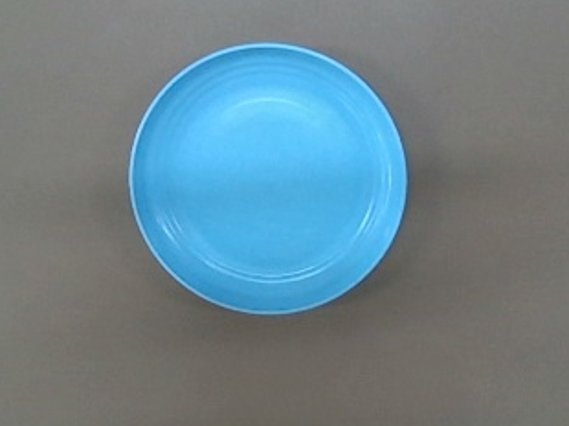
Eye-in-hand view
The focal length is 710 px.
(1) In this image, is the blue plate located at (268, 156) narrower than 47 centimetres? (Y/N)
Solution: Y
